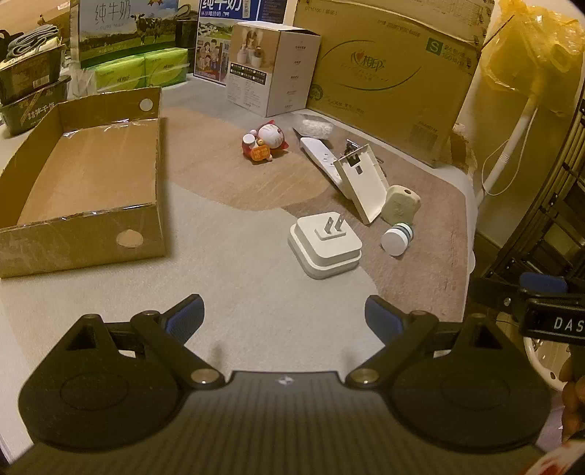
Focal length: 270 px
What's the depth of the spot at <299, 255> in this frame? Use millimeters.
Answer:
About 265 mm.
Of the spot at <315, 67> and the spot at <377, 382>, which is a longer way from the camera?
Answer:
The spot at <315, 67>.
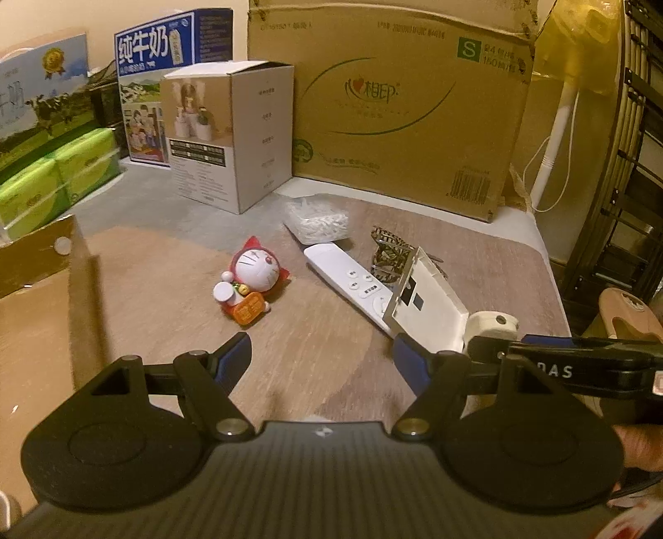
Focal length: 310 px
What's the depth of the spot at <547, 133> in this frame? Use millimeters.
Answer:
About 661 mm.
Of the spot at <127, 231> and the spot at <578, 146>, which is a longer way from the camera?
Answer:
The spot at <578, 146>.
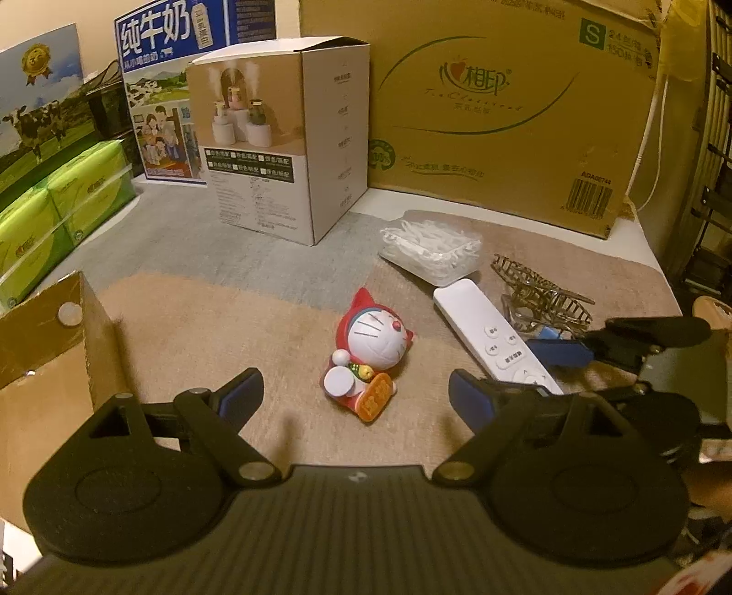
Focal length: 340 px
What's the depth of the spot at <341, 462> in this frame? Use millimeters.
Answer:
About 176 mm.
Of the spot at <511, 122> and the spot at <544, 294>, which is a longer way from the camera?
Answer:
The spot at <511, 122>.
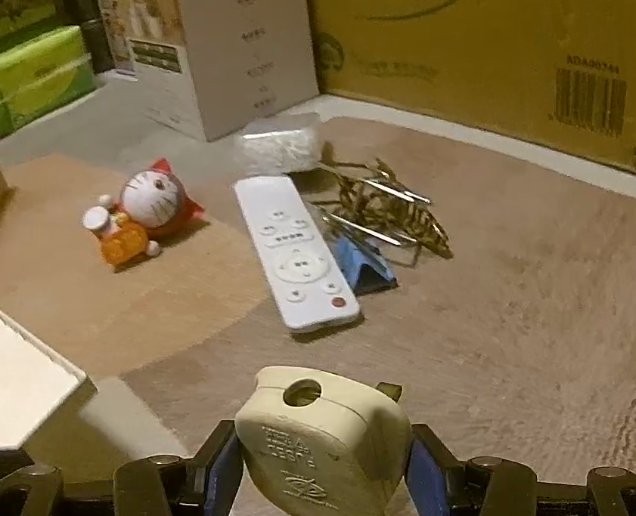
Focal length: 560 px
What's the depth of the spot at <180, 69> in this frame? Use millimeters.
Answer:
About 459 mm.
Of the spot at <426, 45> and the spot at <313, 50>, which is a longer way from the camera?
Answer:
The spot at <313, 50>.
